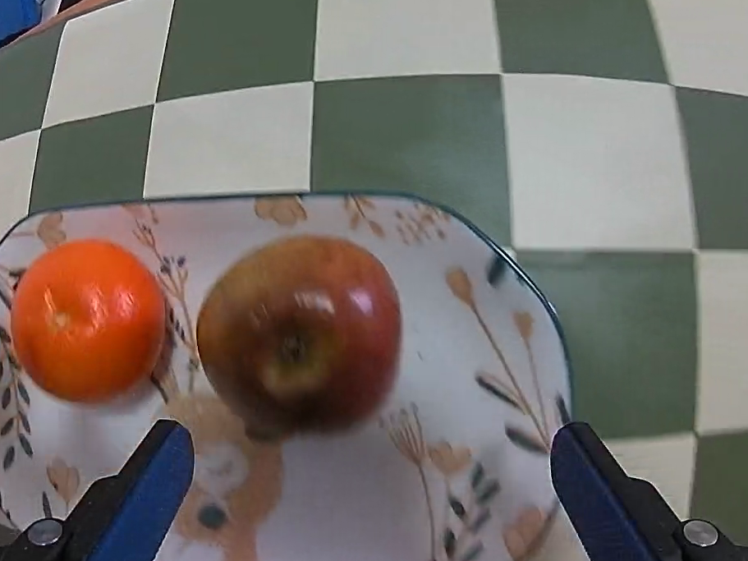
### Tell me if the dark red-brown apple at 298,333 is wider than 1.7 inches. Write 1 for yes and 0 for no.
1

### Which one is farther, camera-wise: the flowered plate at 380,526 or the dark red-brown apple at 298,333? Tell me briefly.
The flowered plate is more distant.

